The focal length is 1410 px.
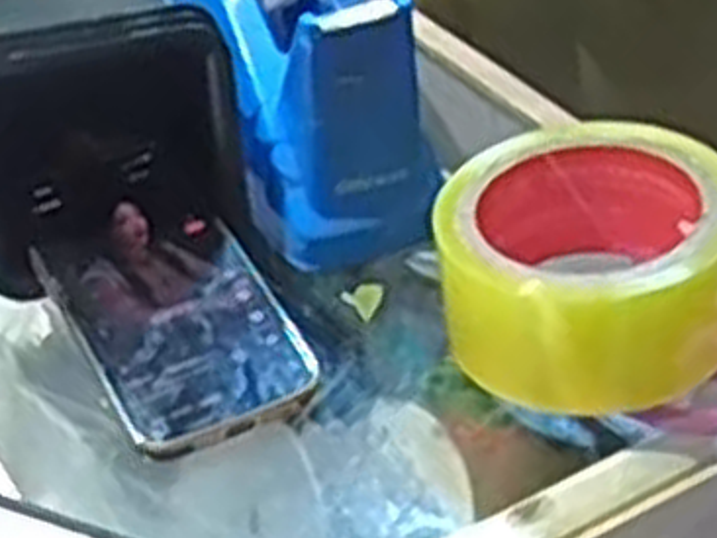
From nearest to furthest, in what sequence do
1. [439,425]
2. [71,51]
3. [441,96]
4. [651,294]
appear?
[651,294] < [71,51] < [439,425] < [441,96]

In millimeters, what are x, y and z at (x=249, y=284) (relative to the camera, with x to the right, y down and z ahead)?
(-41, 6, 530)

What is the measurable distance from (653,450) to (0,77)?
0.264m

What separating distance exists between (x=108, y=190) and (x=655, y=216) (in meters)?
0.210

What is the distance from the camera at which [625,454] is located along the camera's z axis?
48.1 cm

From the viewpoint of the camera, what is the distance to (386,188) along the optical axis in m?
0.562

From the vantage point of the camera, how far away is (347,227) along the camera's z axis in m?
0.558

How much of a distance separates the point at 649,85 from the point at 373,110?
1.134 feet

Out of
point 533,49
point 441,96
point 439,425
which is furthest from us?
point 533,49

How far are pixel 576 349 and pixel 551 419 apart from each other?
3.3cm

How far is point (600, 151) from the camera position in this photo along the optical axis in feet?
1.703

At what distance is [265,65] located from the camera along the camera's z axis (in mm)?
576

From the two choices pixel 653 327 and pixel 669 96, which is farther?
pixel 669 96

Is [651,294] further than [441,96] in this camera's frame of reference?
No

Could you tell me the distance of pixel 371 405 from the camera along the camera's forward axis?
1.975ft

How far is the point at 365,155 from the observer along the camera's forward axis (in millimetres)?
550

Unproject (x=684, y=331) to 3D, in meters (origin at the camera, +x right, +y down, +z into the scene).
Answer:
(0.109, 0.022, 0.484)

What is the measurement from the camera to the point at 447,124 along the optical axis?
0.699m

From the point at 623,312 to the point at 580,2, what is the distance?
38.4 centimetres

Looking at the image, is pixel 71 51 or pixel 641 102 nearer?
pixel 71 51

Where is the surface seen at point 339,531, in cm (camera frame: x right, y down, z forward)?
(-0.7, 10.1, 53.9)

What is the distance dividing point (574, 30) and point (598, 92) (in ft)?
0.123

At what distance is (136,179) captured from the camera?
56.9 centimetres
